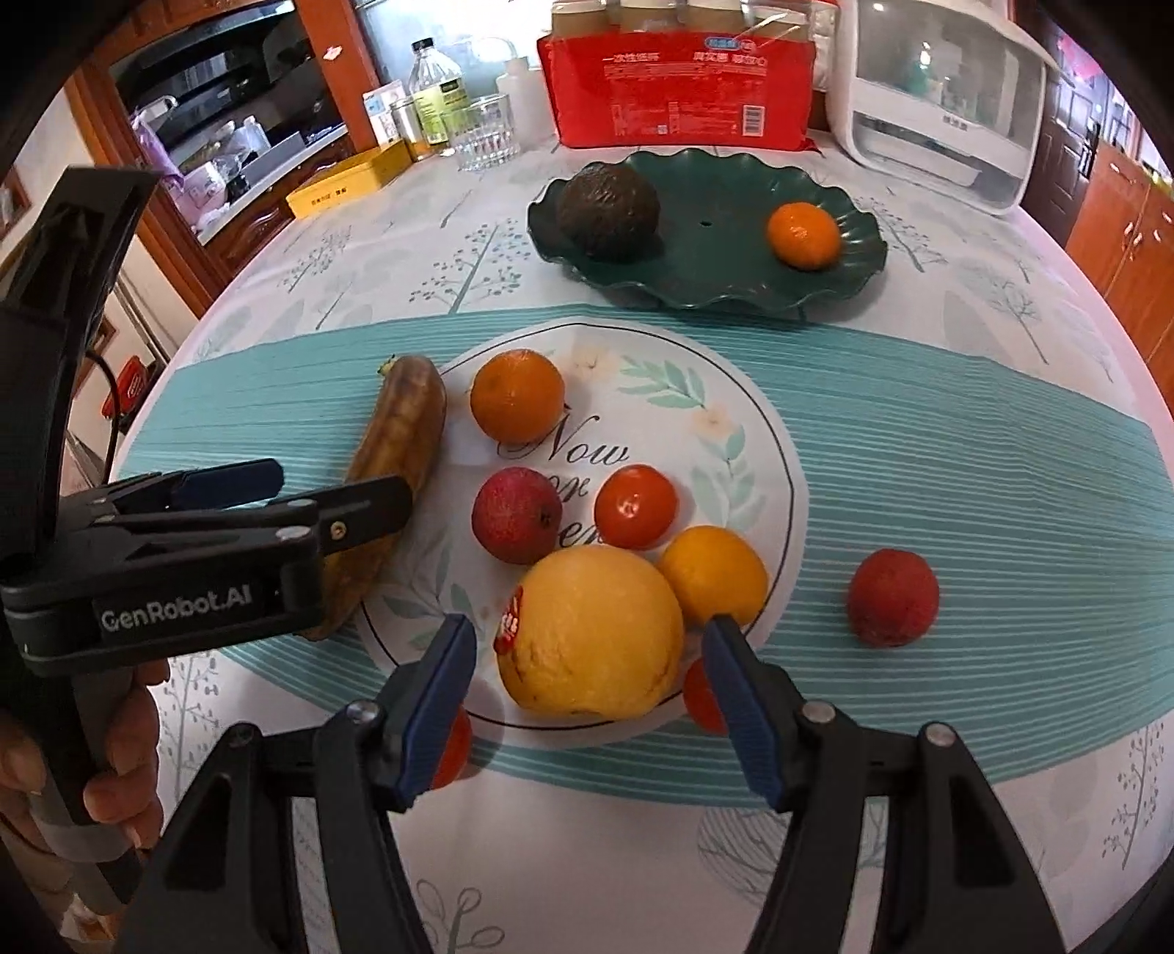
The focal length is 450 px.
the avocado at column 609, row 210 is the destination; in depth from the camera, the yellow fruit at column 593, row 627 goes farther
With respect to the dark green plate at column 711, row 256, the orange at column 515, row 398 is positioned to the left in the frame.
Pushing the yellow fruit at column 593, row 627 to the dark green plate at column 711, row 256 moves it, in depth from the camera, farther
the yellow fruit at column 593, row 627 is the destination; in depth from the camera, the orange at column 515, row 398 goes closer
